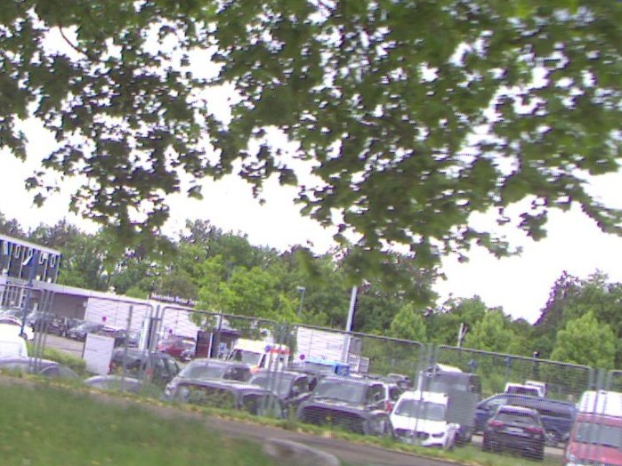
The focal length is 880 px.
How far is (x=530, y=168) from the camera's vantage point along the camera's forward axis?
9.40m

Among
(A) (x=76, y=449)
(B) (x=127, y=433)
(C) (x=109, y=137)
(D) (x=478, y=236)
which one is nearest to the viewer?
(A) (x=76, y=449)

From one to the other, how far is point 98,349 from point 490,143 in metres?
29.3

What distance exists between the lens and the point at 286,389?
1519 cm

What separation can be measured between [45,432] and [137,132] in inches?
223

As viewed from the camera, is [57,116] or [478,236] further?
[57,116]

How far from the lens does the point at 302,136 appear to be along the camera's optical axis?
1207cm

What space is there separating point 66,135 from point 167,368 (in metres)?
5.52

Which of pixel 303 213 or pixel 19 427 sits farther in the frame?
pixel 303 213

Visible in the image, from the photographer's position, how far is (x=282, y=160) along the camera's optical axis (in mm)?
12044

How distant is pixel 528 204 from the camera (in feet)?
32.1

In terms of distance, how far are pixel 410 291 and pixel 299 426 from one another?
4.59 m

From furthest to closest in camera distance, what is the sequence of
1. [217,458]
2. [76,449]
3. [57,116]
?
[57,116] → [217,458] → [76,449]

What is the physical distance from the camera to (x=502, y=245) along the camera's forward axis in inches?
429

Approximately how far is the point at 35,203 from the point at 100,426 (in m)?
4.35

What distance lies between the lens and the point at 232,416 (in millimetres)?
14412

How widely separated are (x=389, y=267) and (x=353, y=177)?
8.61 feet

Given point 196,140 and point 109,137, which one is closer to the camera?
point 109,137

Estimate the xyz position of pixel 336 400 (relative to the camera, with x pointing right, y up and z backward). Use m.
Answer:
(0.40, -2.70, -14.96)

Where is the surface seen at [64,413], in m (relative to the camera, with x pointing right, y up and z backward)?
(-2.59, -1.83, -8.92)

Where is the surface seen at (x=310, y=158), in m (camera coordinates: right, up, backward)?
(-0.07, 1.00, -12.80)

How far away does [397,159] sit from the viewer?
1041 cm

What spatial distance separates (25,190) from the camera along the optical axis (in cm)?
1190
